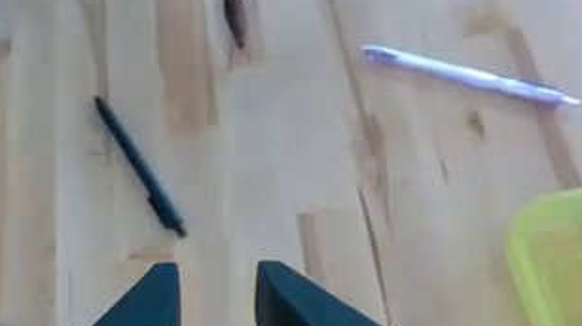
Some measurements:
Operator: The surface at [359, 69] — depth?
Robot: Its depth is about 47.1 cm.
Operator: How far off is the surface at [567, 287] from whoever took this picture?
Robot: Estimated at 39.1 cm.
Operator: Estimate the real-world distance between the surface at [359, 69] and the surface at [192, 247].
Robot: About 17.8 cm apart.
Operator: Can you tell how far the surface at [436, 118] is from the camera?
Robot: It's about 44.7 cm away.
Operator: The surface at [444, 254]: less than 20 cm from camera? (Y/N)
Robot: N
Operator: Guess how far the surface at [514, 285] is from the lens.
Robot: About 39.4 cm from the camera.
